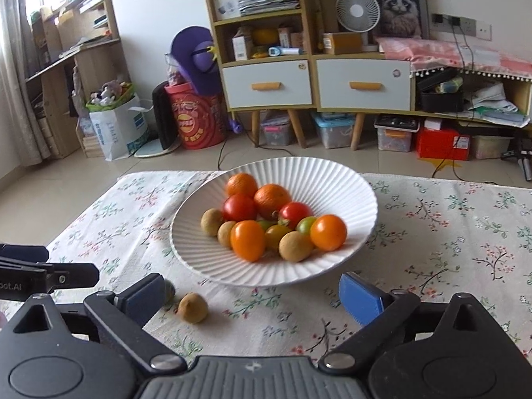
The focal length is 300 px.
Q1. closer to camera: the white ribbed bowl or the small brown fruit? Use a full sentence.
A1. Of the small brown fruit and the white ribbed bowl, the one nearer the lens is the small brown fruit.

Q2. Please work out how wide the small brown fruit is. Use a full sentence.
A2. Edge to edge, the small brown fruit spans 2.7 cm.

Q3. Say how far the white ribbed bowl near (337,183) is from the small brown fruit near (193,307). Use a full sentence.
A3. The straight-line distance between the white ribbed bowl and the small brown fruit is 20.3 cm.

